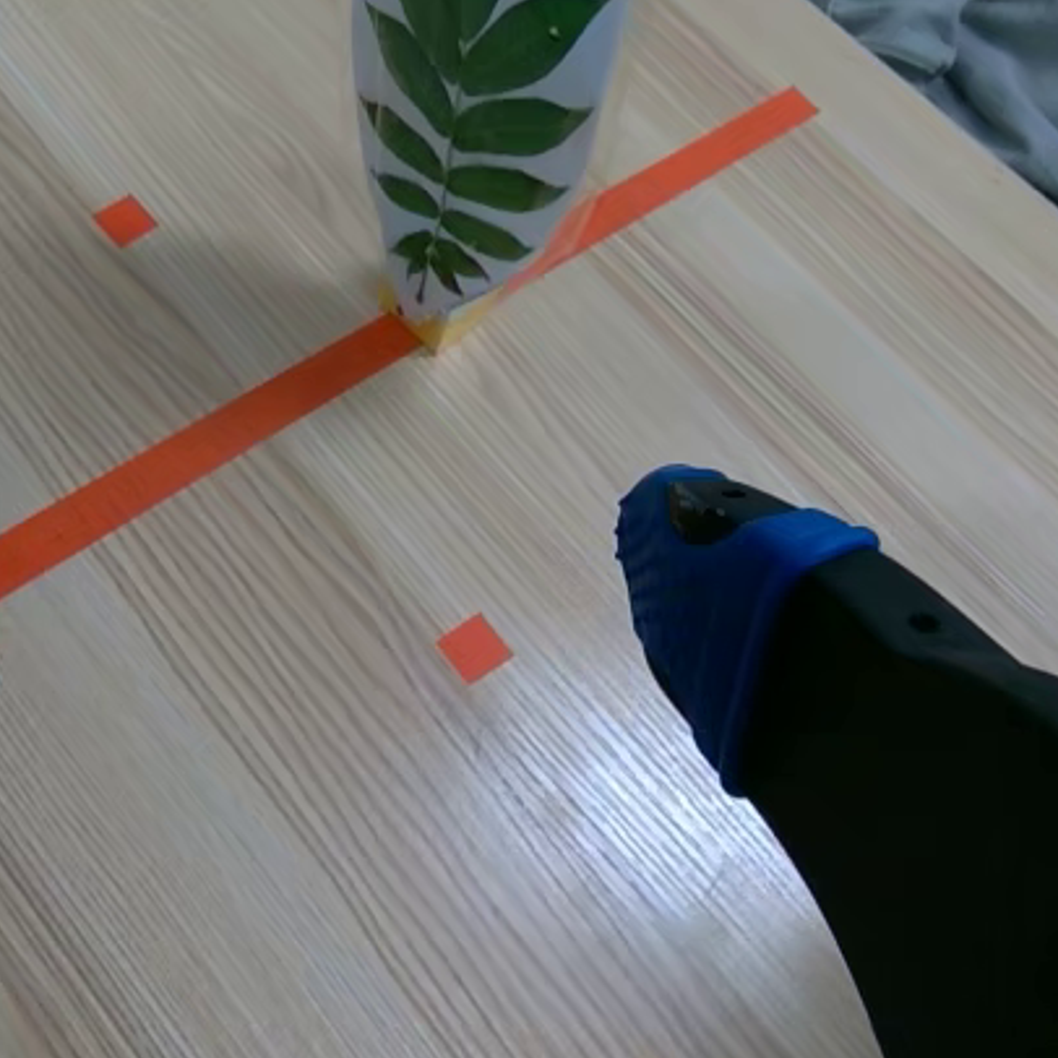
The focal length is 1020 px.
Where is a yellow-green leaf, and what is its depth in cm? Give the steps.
Pixel: (525, 45)
Endpoints: (506, 11), (558, 63)
Size in the image = sqrt((558 - 506)**2 + (63 - 11)**2) = 74 px
Physical size ~ 1.9 cm
Depth = focal length * physical size / size in the image = 1020 * 1.9 / 74 = 26.2 cm
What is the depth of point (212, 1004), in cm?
28.9
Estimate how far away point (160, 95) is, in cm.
44.1
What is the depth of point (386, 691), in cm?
33.8
